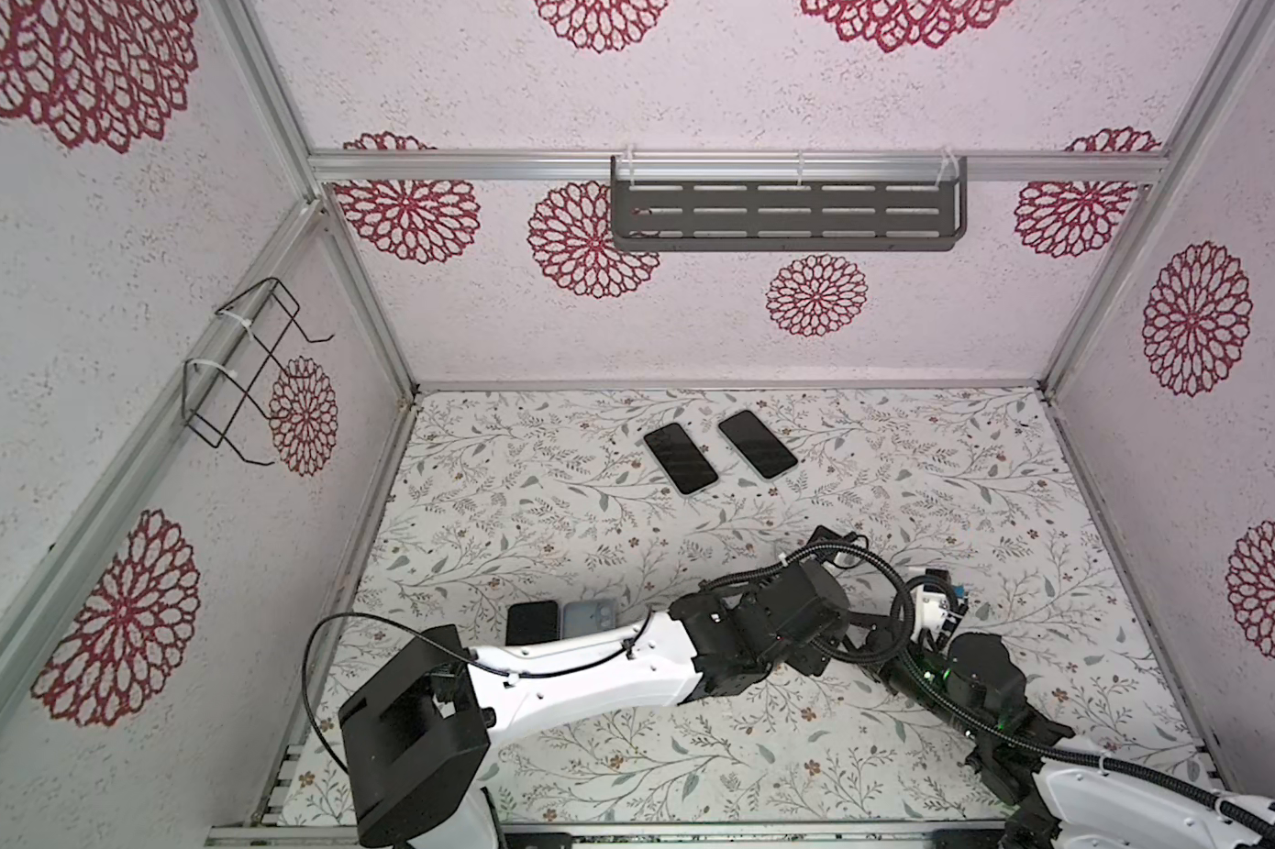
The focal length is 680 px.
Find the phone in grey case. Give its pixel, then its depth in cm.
(687, 467), 111.9 cm
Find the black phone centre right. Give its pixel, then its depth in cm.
(757, 442), 114.6 cm
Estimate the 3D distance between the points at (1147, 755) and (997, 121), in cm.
83.6
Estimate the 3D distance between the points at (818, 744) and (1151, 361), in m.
0.755
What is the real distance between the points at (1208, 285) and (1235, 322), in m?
0.073
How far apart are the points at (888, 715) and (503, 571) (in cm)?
57.0
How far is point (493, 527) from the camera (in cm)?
104.7
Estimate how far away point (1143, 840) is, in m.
0.541
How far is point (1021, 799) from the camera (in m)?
0.642
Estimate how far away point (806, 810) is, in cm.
80.3
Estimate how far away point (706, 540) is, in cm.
103.3
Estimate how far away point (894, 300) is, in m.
1.157
